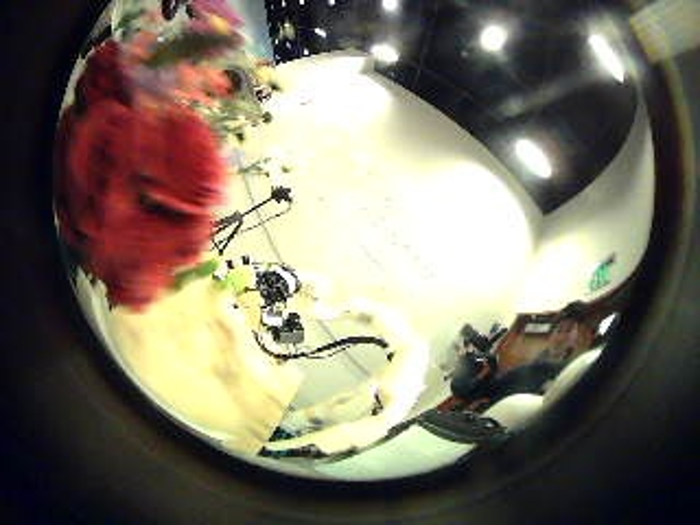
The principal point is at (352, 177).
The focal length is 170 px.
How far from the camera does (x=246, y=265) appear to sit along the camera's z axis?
31.6 cm

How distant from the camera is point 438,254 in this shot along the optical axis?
4.050 ft

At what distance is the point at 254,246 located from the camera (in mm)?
1258

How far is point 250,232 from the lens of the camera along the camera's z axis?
131.8cm

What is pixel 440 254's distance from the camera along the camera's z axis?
123.5 cm

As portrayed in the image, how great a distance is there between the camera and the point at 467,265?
45.72 inches

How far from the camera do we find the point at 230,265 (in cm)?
30.8

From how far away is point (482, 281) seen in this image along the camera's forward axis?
106.7 centimetres

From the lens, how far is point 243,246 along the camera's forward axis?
1.24 metres
